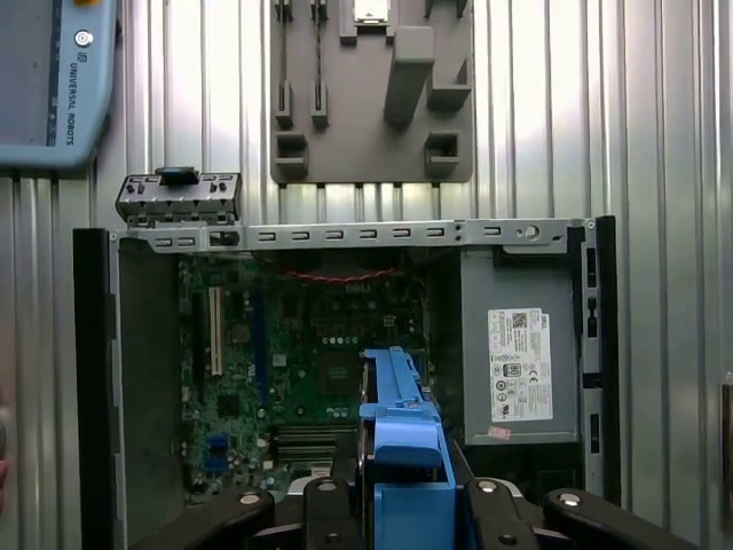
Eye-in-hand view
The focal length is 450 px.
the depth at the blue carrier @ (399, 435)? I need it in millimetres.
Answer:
123 millimetres.
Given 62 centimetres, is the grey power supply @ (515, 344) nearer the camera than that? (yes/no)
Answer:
Yes.
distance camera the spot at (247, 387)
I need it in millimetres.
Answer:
450 millimetres.
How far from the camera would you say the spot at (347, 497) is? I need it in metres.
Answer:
0.102 metres.
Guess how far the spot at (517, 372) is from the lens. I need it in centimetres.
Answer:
31.2 centimetres.
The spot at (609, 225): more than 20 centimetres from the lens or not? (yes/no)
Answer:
Yes.
